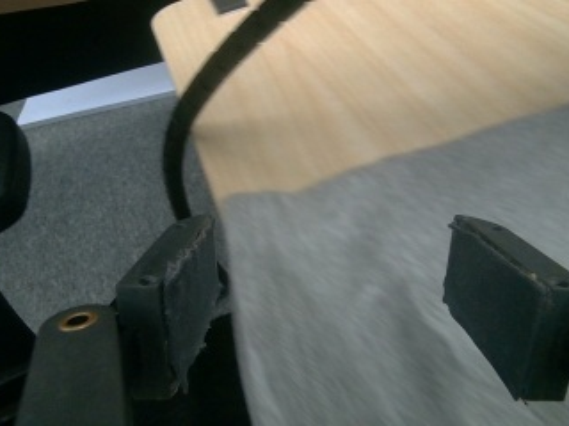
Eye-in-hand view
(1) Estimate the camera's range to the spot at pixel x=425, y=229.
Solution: approx. 143 mm
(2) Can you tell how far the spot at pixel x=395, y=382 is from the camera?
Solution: approx. 114 mm
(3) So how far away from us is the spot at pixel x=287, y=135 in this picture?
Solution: approx. 182 mm
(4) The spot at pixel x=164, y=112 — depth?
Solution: approx. 1201 mm
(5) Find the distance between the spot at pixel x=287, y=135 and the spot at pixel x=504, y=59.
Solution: approx. 122 mm
